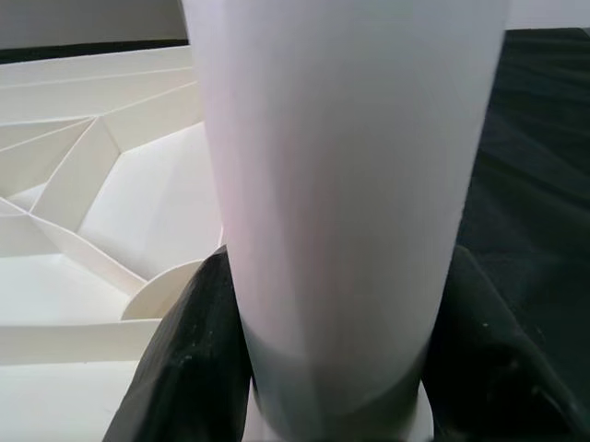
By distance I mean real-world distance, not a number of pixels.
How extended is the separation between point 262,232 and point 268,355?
0.073 ft

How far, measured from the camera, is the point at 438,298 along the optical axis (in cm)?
5.8

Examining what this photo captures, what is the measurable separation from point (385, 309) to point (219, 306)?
2.7 cm

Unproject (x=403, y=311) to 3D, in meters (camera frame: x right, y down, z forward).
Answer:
(0.016, 0.014, 0.054)

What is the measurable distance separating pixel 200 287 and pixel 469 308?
4.6 centimetres

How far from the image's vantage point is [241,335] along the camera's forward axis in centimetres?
6.5

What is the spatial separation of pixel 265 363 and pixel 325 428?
0.053ft

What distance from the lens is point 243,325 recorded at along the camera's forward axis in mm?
63

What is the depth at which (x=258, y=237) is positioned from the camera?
0.174 ft

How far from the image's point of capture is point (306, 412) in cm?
6.3

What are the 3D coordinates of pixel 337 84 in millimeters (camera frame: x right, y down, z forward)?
(5, -18, 49)

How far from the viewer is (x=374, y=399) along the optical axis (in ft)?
0.20

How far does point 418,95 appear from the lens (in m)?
0.05

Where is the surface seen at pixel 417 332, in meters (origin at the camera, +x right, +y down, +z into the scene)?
(0.019, 0.018, 0.058)

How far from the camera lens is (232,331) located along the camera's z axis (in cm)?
6.2

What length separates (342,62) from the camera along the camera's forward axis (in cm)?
4.8

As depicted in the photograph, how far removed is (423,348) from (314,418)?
22 millimetres

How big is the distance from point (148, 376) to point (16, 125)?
264mm
